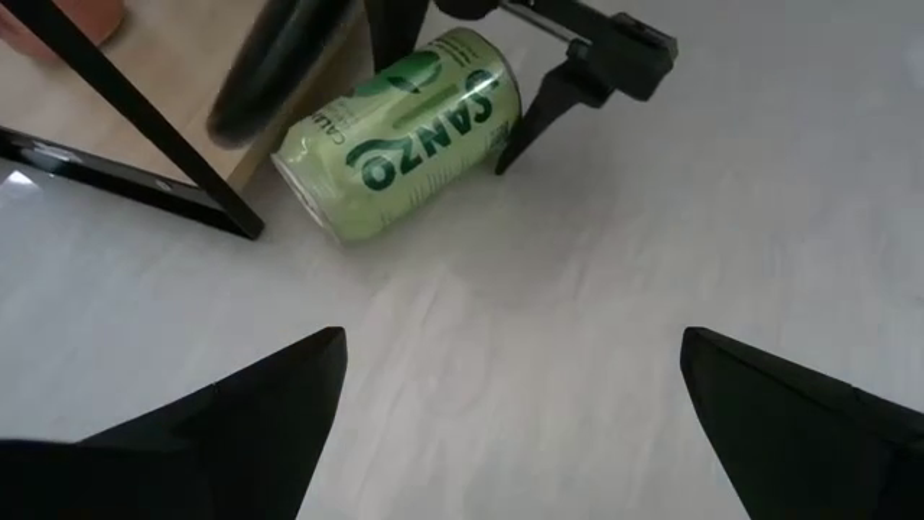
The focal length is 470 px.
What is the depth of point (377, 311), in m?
0.239
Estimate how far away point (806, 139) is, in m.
0.274
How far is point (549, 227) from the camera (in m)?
0.256
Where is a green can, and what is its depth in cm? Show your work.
Position in the image: (370, 156)
Edge pixels: (302, 201), (507, 67)
Size in the image = sqrt((507 - 302)**2 + (201 - 67)**2) = 245 px
Physical size ~ 12.0 cm
Distance from the camera = focal length * physical size / size in the image = 470 * 12.0 / 245 = 23.0 cm
